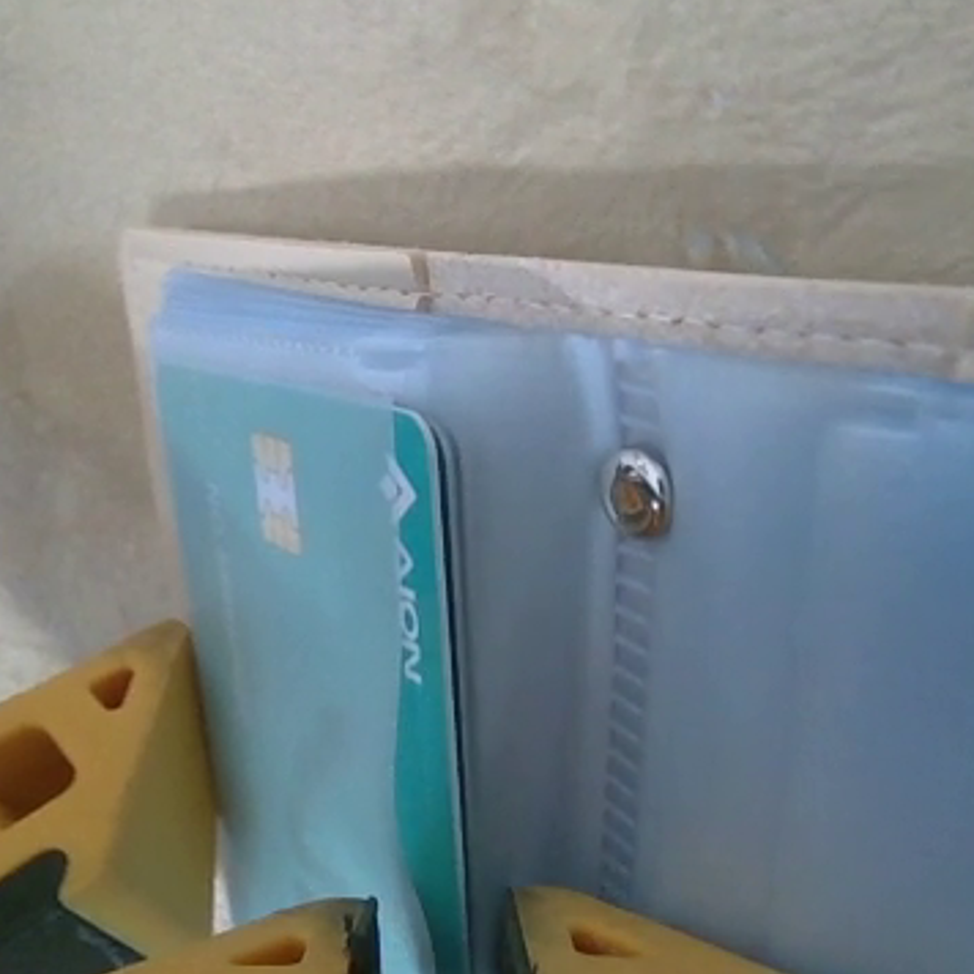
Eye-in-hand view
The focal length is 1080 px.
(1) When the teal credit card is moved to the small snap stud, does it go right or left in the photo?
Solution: Right
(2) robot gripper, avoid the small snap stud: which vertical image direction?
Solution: Down
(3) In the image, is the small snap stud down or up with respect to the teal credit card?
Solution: Up
